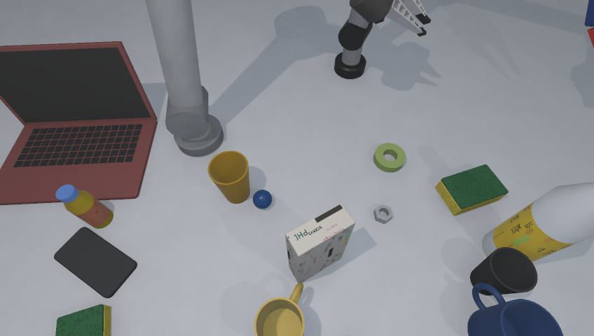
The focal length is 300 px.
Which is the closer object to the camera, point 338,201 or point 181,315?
point 181,315

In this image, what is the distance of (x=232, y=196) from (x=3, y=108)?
2.305ft

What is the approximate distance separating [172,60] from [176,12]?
86 mm

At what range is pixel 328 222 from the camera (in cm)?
42.6

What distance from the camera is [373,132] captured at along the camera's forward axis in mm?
739

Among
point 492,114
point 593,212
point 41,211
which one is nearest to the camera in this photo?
point 593,212

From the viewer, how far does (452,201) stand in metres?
0.609

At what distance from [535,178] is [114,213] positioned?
2.982ft

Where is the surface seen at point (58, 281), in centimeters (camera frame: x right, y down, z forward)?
(-44.0, 21.0, 55.9)

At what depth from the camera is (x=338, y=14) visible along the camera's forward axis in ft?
3.315

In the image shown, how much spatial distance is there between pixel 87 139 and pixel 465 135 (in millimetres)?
906

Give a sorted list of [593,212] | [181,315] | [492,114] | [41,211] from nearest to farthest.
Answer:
[593,212], [181,315], [41,211], [492,114]

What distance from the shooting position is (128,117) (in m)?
0.742

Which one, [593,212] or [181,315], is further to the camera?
[181,315]

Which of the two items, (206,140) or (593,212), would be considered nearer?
(593,212)

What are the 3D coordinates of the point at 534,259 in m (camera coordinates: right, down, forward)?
(0.395, 0.152, 0.503)

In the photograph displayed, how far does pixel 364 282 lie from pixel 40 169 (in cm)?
73.7

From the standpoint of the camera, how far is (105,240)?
59.3 cm

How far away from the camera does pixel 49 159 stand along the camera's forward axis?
69.2 centimetres

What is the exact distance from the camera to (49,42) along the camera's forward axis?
94.4cm

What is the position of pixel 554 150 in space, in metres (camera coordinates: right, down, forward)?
(0.600, -0.040, 0.706)

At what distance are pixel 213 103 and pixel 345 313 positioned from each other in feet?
1.920

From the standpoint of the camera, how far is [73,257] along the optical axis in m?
0.574
